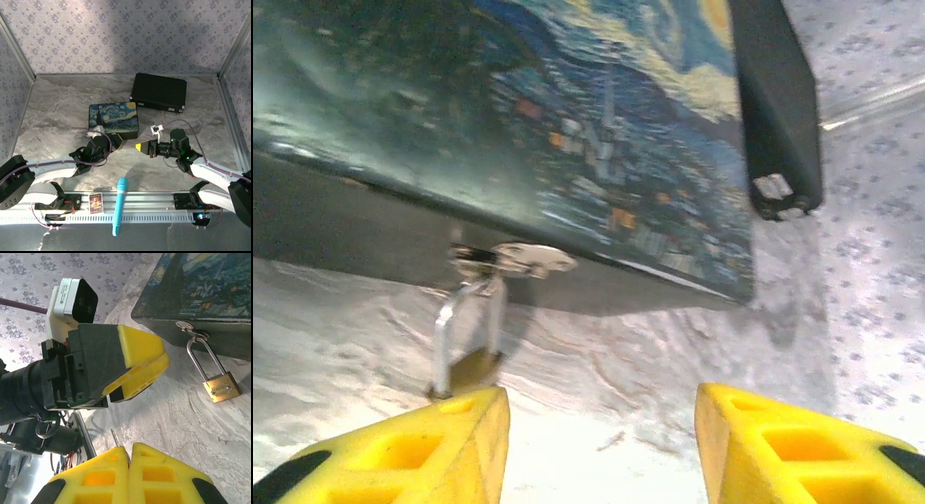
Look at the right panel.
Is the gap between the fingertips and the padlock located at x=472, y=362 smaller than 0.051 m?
no
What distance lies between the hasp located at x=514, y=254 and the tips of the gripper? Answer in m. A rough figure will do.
about 0.04 m
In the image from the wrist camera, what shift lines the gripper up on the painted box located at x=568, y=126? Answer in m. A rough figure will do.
left 0.01 m; up 0.05 m
